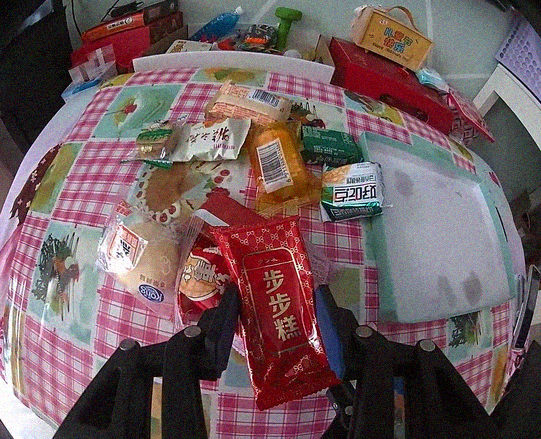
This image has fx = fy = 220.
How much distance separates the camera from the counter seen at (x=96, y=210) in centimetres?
18.7
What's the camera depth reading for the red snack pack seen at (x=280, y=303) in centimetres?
11.2
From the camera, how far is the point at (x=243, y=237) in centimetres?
12.7
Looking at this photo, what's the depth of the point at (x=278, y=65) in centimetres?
33.3
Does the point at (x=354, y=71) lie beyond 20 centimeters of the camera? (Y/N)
Y
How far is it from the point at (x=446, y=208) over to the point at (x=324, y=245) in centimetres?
22.1
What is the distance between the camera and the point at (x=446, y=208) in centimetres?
25.2
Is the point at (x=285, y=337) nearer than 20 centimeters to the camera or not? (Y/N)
Y
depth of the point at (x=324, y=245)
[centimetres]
20.5
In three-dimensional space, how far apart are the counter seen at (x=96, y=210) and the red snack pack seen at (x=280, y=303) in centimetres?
21.7
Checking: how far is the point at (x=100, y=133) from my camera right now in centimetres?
23.1
